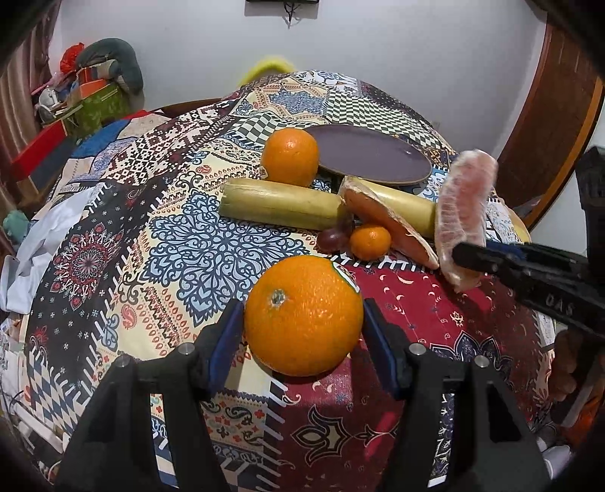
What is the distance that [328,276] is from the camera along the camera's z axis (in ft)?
0.34

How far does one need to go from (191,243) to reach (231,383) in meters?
0.11

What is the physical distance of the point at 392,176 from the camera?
0.27 m

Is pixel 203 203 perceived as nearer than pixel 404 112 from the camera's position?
Yes

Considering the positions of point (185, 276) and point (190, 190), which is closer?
point (185, 276)

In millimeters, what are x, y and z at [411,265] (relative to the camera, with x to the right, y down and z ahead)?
(91, 18, 181)

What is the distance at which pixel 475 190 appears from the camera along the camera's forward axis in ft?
0.45

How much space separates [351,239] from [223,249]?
99mm

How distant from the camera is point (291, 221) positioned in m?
0.19

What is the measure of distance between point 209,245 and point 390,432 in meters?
0.18

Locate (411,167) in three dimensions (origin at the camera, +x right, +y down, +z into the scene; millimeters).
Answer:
(149, -105, 283)

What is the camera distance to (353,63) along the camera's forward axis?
1112mm

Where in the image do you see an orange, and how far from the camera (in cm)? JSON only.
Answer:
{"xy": [303, 314], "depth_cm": 9.4}

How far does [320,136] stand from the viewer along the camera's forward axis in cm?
32.1

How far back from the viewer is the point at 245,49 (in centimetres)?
98.6

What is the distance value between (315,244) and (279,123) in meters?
0.26

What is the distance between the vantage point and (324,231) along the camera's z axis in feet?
0.62

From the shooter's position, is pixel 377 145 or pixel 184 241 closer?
pixel 184 241
